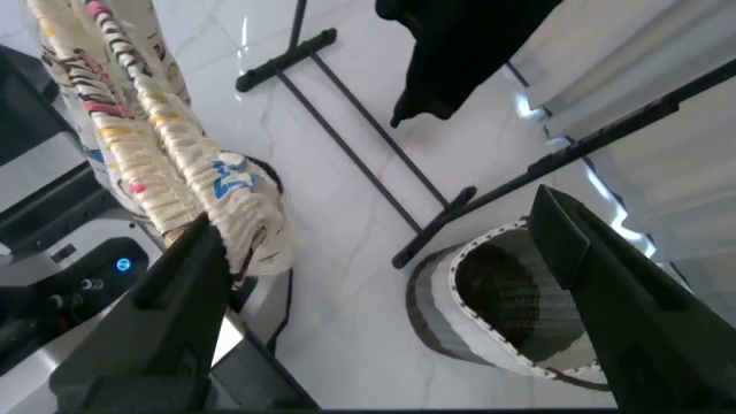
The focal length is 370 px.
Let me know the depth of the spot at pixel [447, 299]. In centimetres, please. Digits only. 72.7
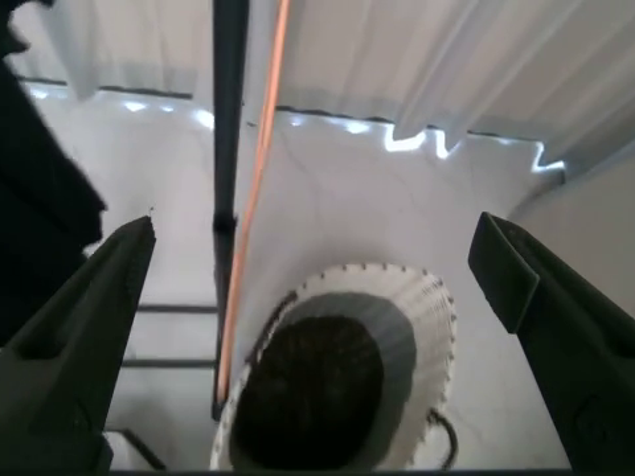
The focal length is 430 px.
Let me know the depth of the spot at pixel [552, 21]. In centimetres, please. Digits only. 103.7
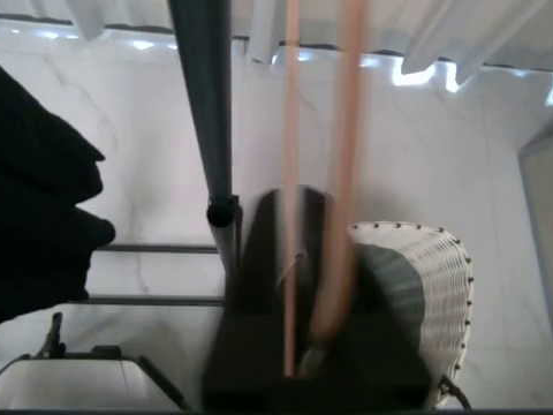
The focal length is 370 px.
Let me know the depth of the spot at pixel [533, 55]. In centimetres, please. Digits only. 119.4
